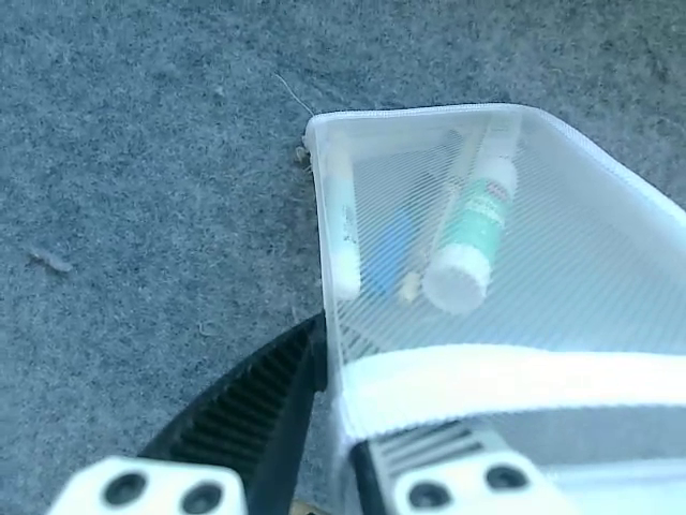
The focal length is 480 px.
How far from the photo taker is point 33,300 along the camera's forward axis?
27.5 cm

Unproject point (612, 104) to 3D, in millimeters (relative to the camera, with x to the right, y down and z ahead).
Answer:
(143, -82, 259)

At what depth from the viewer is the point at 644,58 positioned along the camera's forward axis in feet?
0.84

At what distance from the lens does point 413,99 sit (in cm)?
26.0

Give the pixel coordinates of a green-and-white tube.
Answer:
(473,230)

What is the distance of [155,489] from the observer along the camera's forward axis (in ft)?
0.24

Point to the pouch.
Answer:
(601, 267)

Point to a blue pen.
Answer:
(391, 253)

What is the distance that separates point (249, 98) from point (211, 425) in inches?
8.20

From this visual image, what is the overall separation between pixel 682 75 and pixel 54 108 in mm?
339

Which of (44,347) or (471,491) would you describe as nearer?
(471,491)

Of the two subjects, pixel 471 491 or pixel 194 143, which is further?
pixel 194 143

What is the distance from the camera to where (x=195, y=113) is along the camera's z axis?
10.39 inches

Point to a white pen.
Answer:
(343, 230)

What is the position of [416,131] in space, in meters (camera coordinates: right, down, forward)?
(0.037, -0.065, 0.246)

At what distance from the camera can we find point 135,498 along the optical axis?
0.07 meters

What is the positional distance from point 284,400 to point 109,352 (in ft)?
0.69

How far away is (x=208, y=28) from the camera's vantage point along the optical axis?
0.26 meters

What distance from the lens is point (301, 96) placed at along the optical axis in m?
0.26

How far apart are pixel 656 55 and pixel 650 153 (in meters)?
0.05
